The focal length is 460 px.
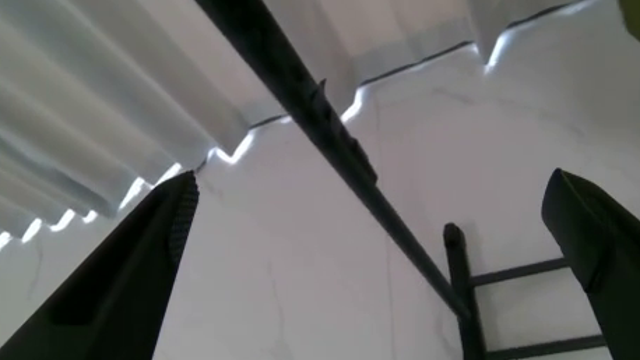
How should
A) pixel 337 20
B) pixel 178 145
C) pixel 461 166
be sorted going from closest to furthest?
pixel 461 166, pixel 337 20, pixel 178 145

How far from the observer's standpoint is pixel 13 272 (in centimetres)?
175.1

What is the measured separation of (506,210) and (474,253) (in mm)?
113

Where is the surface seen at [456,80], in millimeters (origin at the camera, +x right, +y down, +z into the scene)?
(357, -260, 1186)

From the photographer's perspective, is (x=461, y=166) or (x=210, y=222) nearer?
(x=461, y=166)

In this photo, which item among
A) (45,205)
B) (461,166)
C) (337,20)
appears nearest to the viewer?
(461,166)

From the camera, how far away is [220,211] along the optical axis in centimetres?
134.8

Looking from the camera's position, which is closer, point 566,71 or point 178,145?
point 566,71

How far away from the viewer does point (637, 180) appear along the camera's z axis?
0.81m

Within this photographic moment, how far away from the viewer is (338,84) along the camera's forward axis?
126.5 centimetres

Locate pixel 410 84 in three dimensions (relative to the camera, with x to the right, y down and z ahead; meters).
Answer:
(0.250, -0.263, 1.258)

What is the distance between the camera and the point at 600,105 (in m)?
0.94

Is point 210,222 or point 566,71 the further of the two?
point 210,222

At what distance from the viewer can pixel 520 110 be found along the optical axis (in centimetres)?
103.2

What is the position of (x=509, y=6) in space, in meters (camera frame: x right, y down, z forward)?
(0.479, -0.439, 1.144)

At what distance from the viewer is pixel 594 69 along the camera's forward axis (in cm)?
100.0

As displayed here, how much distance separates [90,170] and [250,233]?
0.67 m

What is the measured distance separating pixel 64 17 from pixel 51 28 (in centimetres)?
4.9

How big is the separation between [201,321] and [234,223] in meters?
0.28

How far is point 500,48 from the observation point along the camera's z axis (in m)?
1.17

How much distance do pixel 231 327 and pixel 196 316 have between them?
130 mm

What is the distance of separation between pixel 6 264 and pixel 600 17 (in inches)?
85.52

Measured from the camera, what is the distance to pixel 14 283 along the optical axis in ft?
5.58
